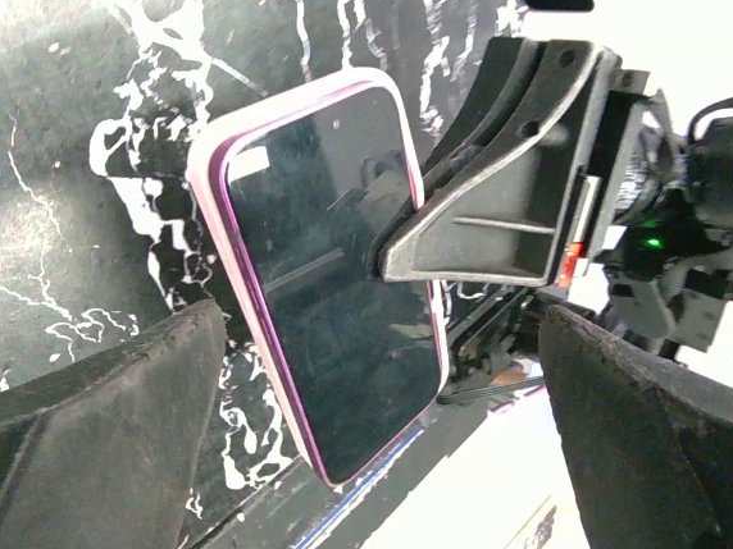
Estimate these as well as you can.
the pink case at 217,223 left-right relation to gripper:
Left.
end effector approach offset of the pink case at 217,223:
25 mm.
